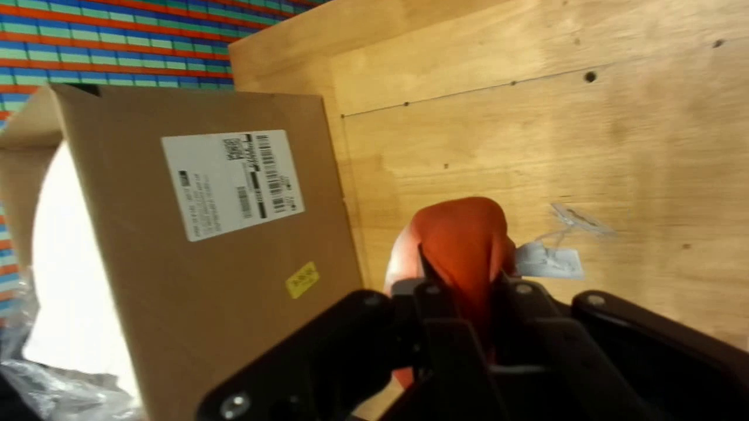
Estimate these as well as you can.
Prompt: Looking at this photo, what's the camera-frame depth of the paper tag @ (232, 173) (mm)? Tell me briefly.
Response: Looks like 465 millimeters.

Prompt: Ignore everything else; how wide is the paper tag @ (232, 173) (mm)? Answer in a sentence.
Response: I'd put it at 104 millimeters.

